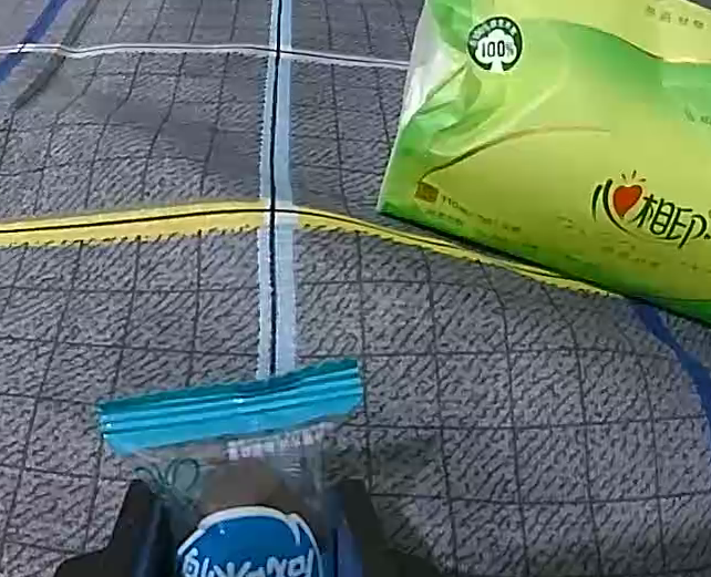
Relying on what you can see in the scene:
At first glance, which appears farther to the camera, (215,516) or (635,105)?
(635,105)

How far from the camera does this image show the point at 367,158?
8.16 inches

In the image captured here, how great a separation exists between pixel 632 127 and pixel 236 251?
10.3 centimetres

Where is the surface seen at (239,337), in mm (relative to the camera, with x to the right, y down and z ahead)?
(-26, 11, 152)

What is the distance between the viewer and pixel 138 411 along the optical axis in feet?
0.34

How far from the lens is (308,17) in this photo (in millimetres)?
273

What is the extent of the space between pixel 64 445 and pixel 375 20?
222mm

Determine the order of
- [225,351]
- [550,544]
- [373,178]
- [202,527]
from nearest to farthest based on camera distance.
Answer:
[202,527], [550,544], [225,351], [373,178]

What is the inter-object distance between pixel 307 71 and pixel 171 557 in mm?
189

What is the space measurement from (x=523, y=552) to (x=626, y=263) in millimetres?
77

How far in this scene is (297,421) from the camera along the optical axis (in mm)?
104

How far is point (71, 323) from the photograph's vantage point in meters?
0.15

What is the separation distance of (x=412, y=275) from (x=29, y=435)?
9.6 cm

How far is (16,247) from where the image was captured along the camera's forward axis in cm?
16.4

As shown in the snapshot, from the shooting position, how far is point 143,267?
16.3 cm

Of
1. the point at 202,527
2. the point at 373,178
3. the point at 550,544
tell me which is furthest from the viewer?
the point at 373,178

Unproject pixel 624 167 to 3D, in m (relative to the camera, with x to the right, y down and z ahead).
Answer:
(0.064, -0.028, 0.151)

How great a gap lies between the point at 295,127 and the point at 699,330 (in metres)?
0.14

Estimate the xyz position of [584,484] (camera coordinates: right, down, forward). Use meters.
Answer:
(0.050, 0.041, 0.137)

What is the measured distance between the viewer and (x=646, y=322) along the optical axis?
0.17 meters

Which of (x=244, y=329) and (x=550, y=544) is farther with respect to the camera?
(x=244, y=329)

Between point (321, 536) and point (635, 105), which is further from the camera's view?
point (635, 105)

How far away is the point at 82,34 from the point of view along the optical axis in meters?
0.25
